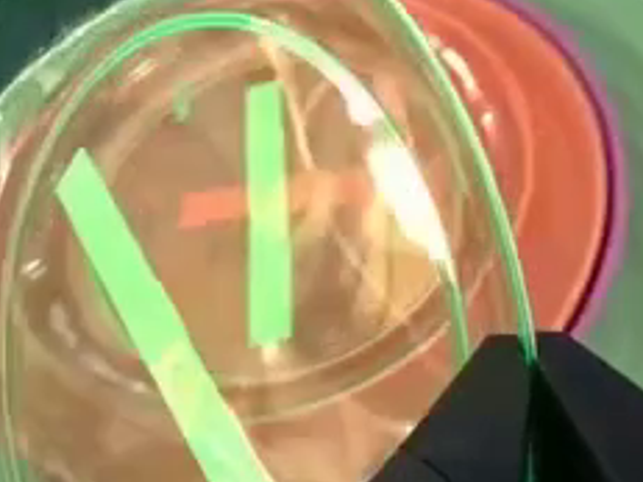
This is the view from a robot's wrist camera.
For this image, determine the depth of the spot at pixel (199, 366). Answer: 16.3 cm.
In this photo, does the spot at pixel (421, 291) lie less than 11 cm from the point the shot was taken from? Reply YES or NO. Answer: NO.
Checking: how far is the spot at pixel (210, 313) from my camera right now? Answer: 16.4 cm.
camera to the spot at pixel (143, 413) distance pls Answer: 16.6 cm.
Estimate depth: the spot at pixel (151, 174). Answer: 17.3 cm.
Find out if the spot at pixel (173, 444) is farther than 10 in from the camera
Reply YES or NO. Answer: NO.
